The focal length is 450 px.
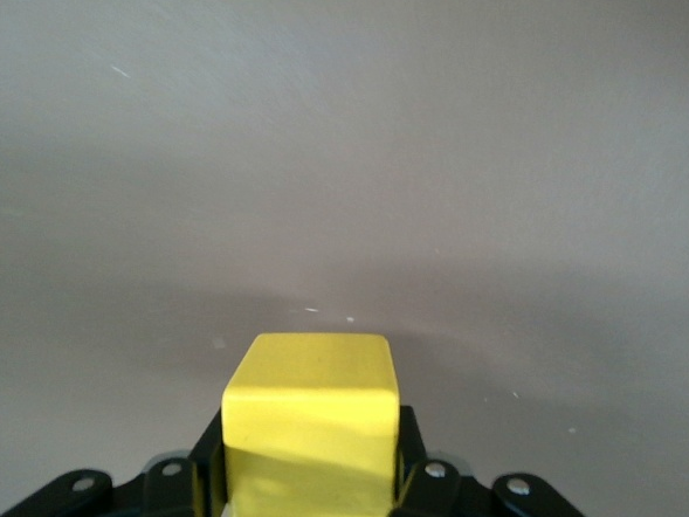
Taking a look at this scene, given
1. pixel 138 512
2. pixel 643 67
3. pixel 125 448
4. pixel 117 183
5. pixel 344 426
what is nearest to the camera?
pixel 138 512

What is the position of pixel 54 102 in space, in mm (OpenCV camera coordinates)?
(-143, -77, 224)

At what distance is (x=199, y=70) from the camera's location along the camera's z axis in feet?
0.708

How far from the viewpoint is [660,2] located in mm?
194

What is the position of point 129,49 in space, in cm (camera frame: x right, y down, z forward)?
(-10.3, -10.0, 21.7)

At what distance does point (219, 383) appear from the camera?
0.246 metres

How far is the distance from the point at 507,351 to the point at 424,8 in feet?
0.553

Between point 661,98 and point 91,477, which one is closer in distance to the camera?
point 91,477

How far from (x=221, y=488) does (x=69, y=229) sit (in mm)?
170

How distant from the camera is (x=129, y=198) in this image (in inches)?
9.08

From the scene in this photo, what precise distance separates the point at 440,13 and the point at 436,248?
0.350ft

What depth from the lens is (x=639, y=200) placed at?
0.210 m

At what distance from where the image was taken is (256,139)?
22.0 centimetres

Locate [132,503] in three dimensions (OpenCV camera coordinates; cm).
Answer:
(-5.0, 5.8, 10.5)

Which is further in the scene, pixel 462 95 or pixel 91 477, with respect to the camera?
pixel 462 95

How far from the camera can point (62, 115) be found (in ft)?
0.739

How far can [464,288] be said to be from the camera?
0.225m

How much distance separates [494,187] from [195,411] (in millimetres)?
198

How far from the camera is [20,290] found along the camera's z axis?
0.806 feet

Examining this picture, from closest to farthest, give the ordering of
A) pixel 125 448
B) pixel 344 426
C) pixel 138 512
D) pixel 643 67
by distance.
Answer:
1. pixel 138 512
2. pixel 344 426
3. pixel 643 67
4. pixel 125 448

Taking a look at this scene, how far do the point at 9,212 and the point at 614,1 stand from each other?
308mm

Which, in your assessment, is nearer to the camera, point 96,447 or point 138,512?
point 138,512

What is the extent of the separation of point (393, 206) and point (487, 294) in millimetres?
64
